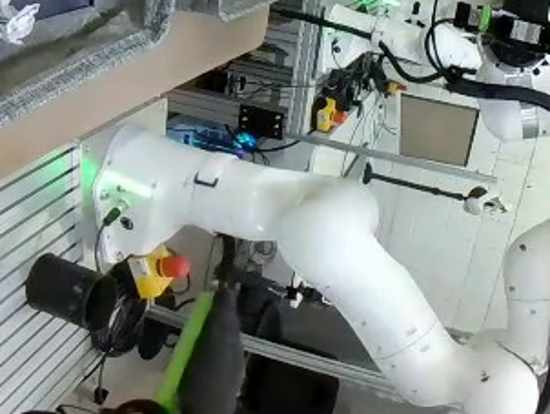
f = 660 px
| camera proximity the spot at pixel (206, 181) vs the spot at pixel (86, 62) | The spot at pixel (86, 62). |
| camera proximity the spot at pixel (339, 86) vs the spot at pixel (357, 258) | The spot at pixel (357, 258). |
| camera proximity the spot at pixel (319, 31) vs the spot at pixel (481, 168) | The spot at pixel (319, 31). |
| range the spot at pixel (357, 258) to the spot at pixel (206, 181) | 0.8ft. |
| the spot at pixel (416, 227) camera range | 12.6ft. |
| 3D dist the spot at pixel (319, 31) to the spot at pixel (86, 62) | 4.8ft. |
